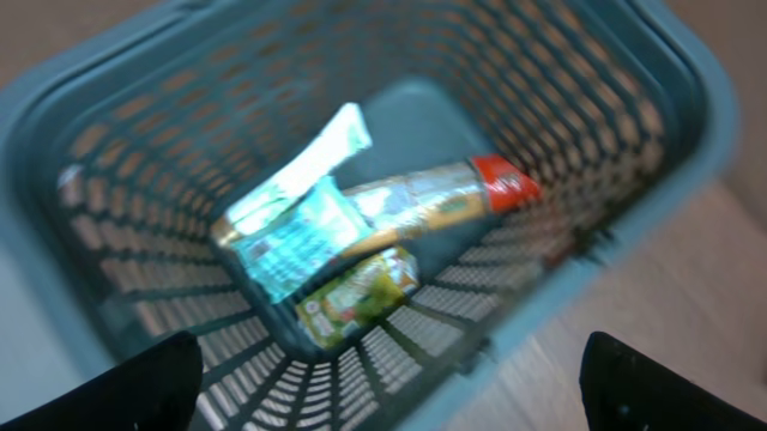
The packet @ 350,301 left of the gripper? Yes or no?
yes
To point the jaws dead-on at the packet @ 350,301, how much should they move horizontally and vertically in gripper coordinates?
0.037m to the left / 0.191m down
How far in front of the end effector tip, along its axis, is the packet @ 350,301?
0.262m
